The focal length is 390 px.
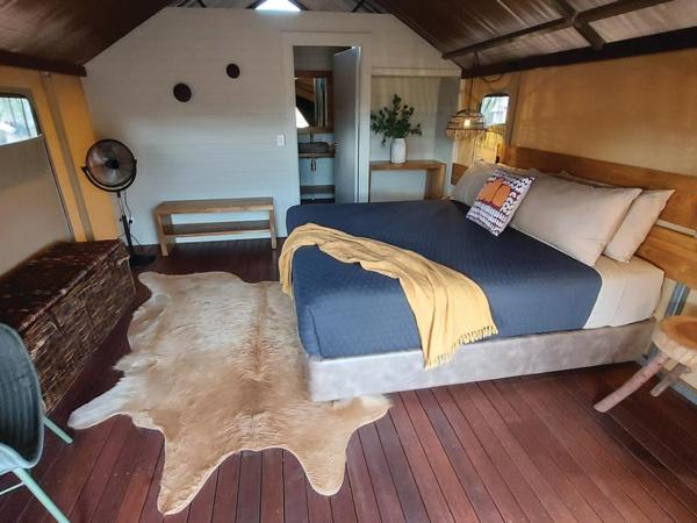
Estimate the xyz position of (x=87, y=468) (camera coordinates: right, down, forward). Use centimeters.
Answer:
(-113, 90, 163)

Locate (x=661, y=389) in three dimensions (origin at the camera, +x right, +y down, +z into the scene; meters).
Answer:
(1.55, 0.64, 1.99)

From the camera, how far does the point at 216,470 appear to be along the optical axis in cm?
165

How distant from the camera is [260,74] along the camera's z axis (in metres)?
3.84

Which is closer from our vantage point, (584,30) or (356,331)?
(356,331)

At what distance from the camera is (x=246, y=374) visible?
2.20m

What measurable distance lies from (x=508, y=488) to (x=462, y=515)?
25 centimetres

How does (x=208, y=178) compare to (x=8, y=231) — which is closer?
(x=8, y=231)

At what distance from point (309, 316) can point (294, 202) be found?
284 centimetres

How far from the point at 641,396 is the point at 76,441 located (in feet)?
9.36

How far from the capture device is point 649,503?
61.5 inches

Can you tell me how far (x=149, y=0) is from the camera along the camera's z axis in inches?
122

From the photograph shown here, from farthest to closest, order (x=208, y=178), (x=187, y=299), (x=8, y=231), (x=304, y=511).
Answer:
1. (x=208, y=178)
2. (x=187, y=299)
3. (x=8, y=231)
4. (x=304, y=511)

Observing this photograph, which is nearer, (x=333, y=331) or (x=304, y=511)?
(x=304, y=511)

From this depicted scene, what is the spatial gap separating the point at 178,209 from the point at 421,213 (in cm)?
242

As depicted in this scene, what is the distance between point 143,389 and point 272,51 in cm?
326

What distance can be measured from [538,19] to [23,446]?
3.42 m

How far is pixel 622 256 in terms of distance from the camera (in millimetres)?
2166

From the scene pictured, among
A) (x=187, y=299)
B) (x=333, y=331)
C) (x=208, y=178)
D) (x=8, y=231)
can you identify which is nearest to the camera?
(x=333, y=331)

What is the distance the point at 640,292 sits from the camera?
83.1 inches

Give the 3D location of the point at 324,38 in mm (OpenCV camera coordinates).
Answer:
(-244, -2188, 3816)

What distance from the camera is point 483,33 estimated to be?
319 centimetres

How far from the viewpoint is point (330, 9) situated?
413 cm
